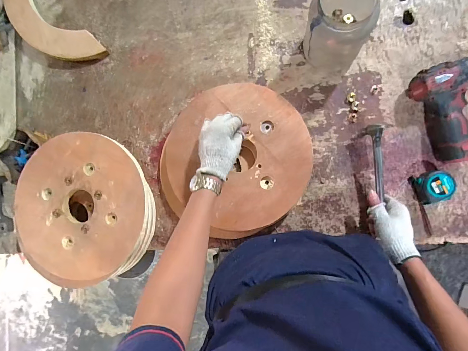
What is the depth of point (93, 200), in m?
0.57
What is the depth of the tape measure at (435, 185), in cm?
52.7
